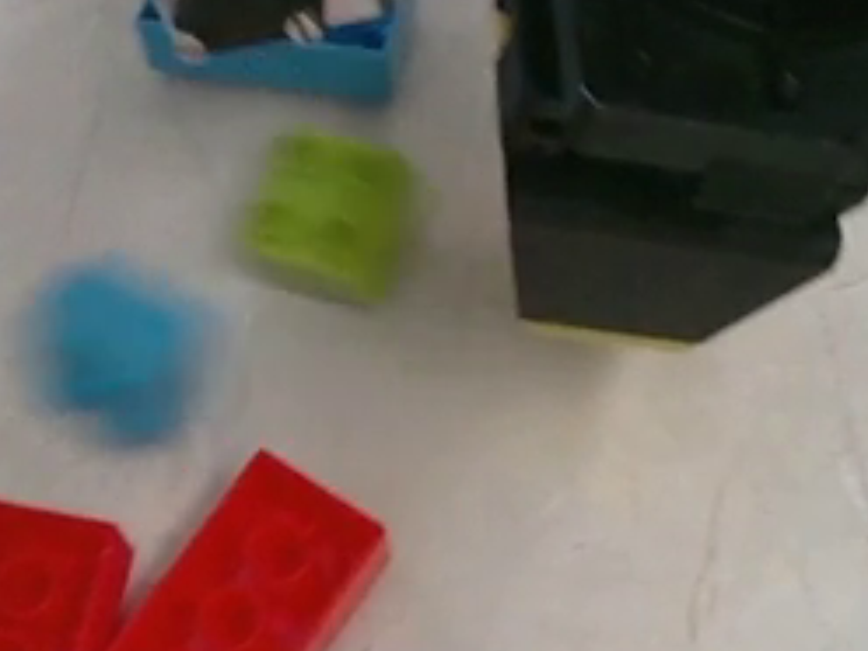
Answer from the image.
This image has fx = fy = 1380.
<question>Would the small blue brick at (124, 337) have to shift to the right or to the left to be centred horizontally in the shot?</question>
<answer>Right.</answer>
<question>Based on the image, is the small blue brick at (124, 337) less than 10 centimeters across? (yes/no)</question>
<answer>Yes.</answer>
